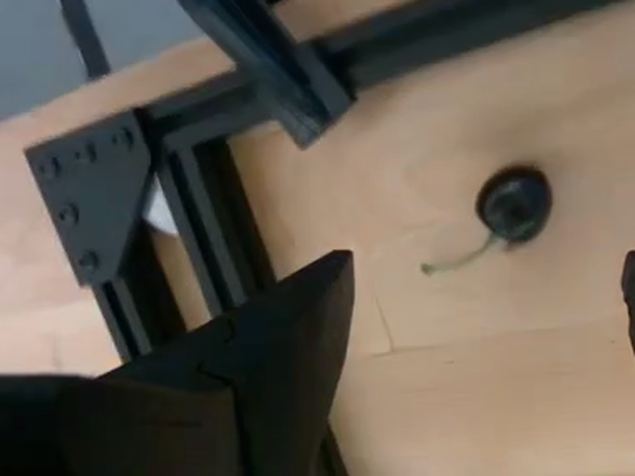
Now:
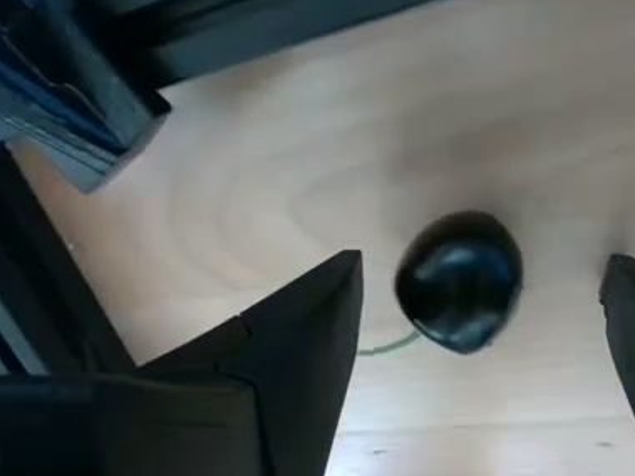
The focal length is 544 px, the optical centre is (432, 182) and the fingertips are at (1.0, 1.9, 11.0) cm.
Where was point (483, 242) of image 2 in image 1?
[527, 180]
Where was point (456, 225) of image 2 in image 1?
[510, 172]
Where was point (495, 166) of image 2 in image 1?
[532, 135]
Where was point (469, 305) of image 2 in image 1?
[520, 215]
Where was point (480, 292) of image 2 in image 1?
[525, 208]
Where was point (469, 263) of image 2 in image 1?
[519, 192]
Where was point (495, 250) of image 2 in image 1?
[534, 184]
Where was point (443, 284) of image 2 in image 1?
[503, 204]
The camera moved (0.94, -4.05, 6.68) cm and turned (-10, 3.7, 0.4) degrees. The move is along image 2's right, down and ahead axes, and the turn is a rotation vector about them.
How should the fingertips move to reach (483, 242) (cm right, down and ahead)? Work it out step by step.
In image 1: (527, 180)
Lens distortion: small
Without the rotation = (527, 180) rotated by (10, -3.7, -0.4) degrees = (492, 84)
Parallax in y = 84 - 242 = -158 px
Pixels from centre = 84 - 182 = -98 px
Depth = (focal length * move down - pixels from centre * move ahead) / parallax = (544 * (-4.05) - (-98) * 6.68) / (-158) = (-2203.2 - (-654.64)) / (-158) = -1548.56 / (-158) = 9.8 cm
Right of the camera = (x - centre x) * depth / focal length = (483 - 432) * 9.8 / 544 = 0.9 cm
Down from the camera = (y - centre y) * depth / focal length = (242 - 182) * 9.8 / 544 = 1.1 cm
Offset = (right, down, depth) - fingertips = (0.9, 1.1, 9.8) - (1.0, 1.9, 11.0) = (-0.1, -0.8, -1.2) cm
If I closed now, would that point be between the fingertips? maybe
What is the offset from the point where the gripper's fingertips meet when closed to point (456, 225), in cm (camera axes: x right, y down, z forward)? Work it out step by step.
In image 1: (510, 172)
Lens distortion: small
Without the rotation = (510, 172) rotated by (10, -3.7, -0.4) degrees = (475, 76)
Parallax in y = 76 - 225 = -149 px
Pixels from centre = 76 - 182 = -106 px
Depth = (focal length * move down - pixels from centre * move ahead) / parallax = (544 * (-4.05) - (-106) * 6.68) / (-149) = (-2203.2 - (-708.08)) / (-149) = -1495.12 / (-149) = 10.0 cm
Right of the camera = (x - centre x) * depth / focal length = (456 - 432) * 10.0 / 544 = 0.4 cm
Down from the camera = (y - centre y) * depth / focal length = (225 - 182) * 10.0 / 544 = 0.8 cm
Offset = (right, down, depth) - fingertips = (0.4, 0.8, 10.0) - (1.0, 1.9, 11.0) = (-0.6, -1.1, -1.0) cm
If I closed now, would that point be between the fingertips? maybe
